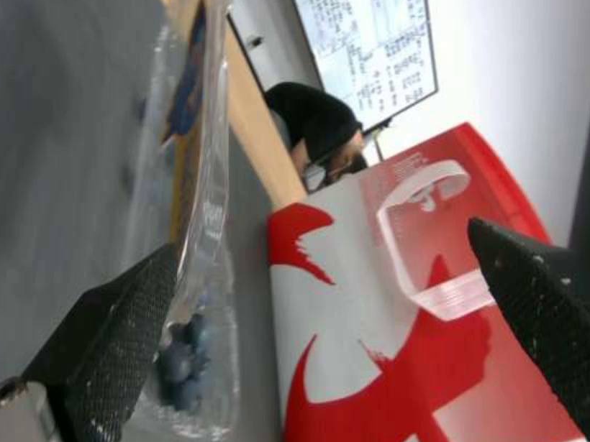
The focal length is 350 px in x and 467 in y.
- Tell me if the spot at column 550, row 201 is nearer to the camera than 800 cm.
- Yep
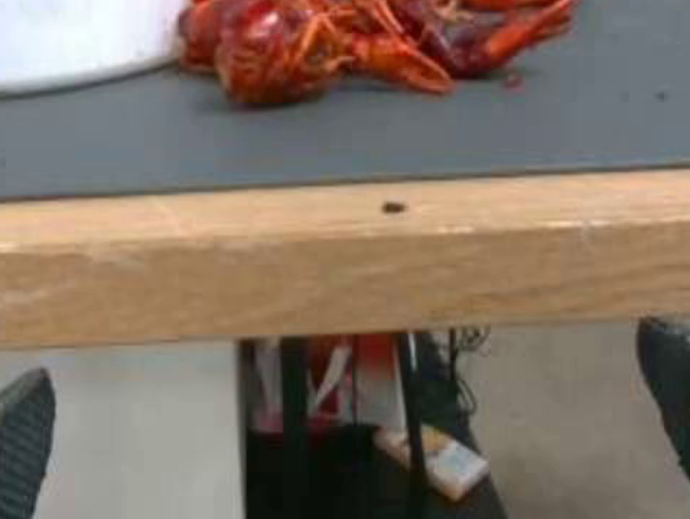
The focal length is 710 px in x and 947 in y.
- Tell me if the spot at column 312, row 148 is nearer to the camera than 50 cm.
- Yep
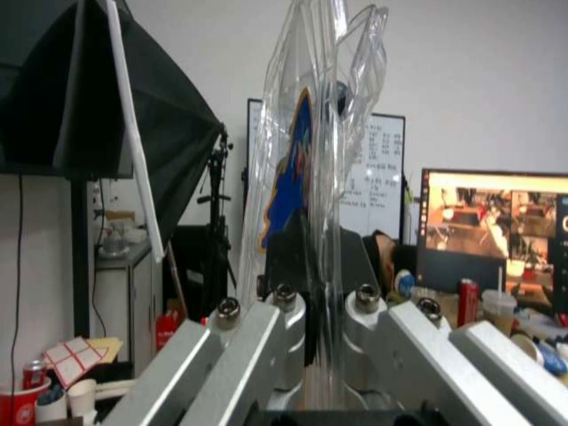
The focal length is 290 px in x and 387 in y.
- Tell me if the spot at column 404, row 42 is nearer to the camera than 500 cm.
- Yep
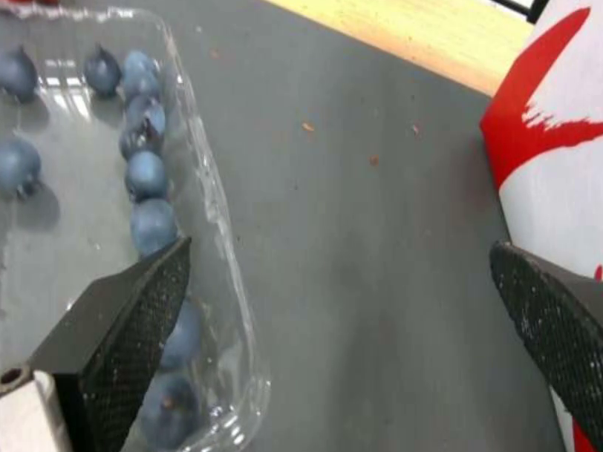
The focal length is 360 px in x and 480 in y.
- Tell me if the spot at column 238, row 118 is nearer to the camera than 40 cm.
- Yep
